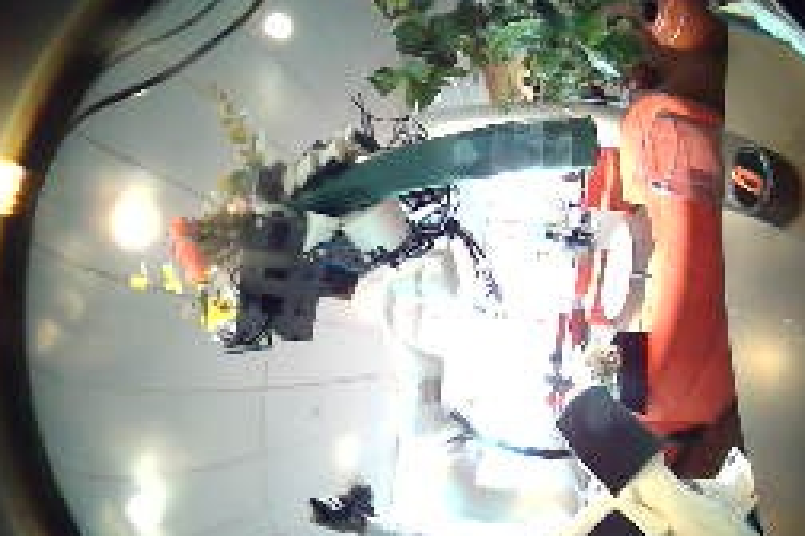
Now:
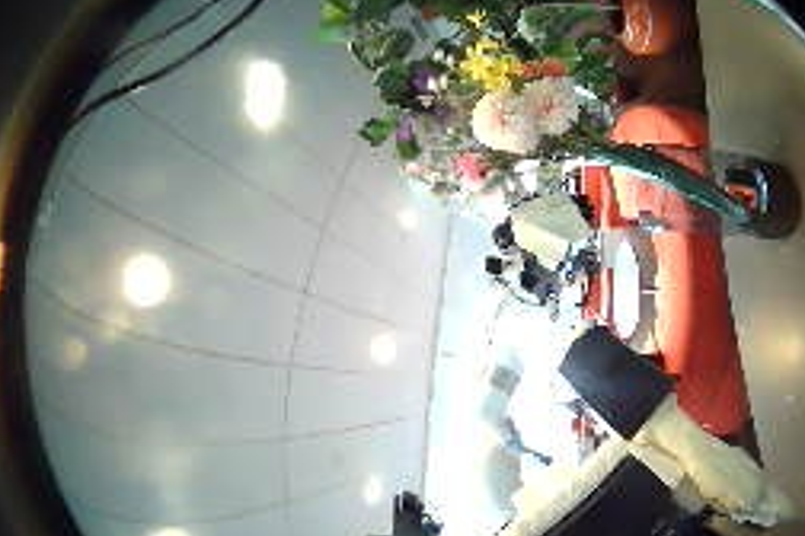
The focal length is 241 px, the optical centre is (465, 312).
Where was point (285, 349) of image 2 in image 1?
hidden
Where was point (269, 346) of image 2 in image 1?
hidden
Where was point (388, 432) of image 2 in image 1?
[366, 387]
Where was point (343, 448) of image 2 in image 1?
[321, 400]
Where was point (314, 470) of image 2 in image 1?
[291, 421]
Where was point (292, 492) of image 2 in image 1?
[268, 443]
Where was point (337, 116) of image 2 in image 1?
[344, 63]
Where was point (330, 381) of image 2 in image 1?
[313, 331]
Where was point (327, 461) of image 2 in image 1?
[304, 412]
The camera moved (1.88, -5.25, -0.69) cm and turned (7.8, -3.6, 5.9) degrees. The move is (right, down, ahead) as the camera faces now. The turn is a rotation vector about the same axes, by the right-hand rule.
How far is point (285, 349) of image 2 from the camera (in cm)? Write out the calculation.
Same point in image 1: hidden, so can't triangulate
Estimated depth ≈ 151.2 cm
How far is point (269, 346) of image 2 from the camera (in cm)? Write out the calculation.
Same point in image 1: hidden, so can't triangulate
Estimated depth ≈ 139.5 cm
